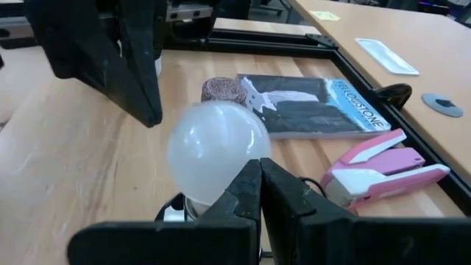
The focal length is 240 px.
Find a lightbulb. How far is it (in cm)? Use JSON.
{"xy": [216, 151], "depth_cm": 11.8}
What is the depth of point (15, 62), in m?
0.359
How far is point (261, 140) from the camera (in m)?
0.126
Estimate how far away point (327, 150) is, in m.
0.321
